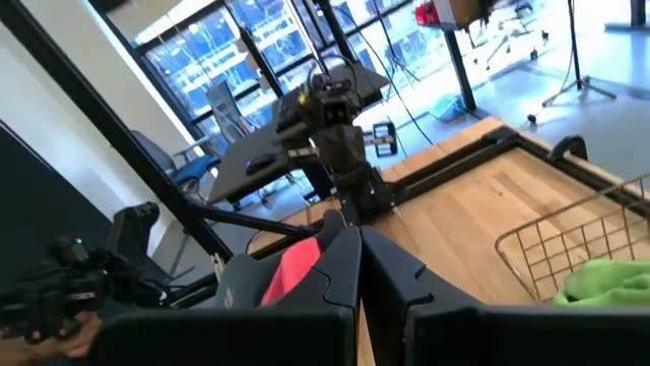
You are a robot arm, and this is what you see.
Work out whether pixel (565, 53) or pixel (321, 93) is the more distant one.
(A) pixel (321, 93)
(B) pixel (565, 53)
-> B
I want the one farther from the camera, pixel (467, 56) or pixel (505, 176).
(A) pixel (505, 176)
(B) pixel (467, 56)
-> B
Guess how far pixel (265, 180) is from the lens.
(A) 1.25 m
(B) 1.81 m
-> A
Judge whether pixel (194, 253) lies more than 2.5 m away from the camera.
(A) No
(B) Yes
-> B
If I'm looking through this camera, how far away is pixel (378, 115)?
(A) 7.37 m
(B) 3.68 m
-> B
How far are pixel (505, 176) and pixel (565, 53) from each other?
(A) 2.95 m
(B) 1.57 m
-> A
